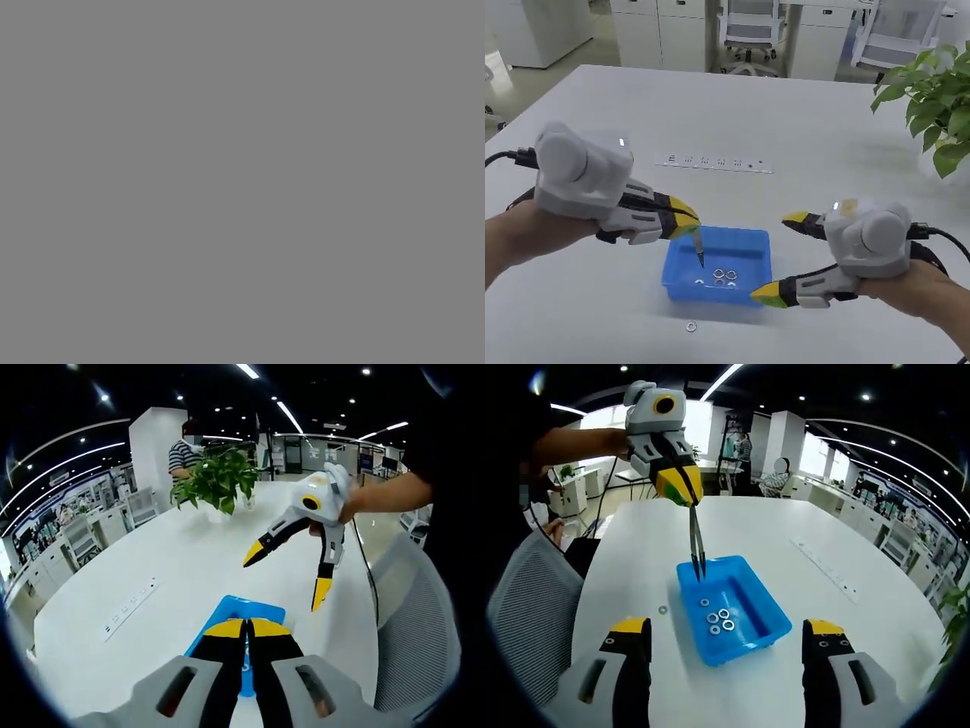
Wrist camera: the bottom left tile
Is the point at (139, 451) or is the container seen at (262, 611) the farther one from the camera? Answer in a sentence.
The point at (139, 451), it's more distant.
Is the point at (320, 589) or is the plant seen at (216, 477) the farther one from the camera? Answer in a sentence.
The plant seen at (216, 477), it's more distant.
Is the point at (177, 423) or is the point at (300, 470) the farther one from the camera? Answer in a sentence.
The point at (300, 470), it's more distant.
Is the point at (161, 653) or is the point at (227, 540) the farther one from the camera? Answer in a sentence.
The point at (227, 540), it's more distant.
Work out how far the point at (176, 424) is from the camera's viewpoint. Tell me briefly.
Roughly 2.441 metres.
